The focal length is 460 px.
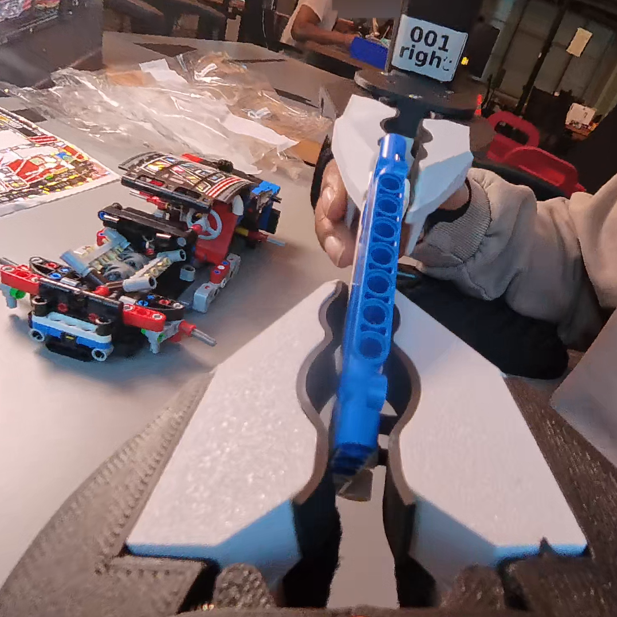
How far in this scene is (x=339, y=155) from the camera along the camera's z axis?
204mm

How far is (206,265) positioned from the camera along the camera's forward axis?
363 millimetres

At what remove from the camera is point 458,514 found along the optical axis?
6.4 cm

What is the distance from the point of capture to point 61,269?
27.6cm

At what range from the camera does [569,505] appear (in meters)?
0.064

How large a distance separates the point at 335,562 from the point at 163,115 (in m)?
0.483

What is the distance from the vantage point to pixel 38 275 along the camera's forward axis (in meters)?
0.267

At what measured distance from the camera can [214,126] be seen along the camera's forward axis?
0.523m

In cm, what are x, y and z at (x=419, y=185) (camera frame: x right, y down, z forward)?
(4.5, -4.8, 18.2)

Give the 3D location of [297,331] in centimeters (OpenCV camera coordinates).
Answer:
(-0.2, 0.6, 11.1)

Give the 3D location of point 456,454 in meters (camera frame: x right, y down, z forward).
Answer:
(0.026, 0.025, 0.075)

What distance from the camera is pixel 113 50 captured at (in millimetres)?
851

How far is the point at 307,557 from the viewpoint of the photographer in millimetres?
188
